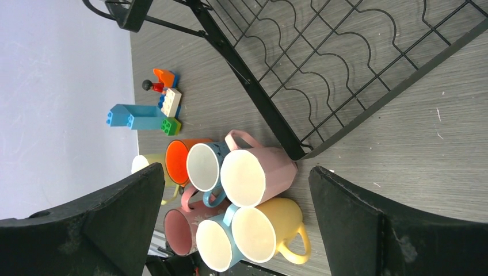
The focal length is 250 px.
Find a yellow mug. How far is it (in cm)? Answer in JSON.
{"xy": [266, 225], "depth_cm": 34.5}
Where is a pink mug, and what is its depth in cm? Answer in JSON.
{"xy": [258, 171], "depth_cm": 33.6}
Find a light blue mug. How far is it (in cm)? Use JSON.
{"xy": [207, 153], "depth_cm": 42.6}
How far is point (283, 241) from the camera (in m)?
0.347
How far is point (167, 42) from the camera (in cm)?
63.1
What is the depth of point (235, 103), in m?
0.498
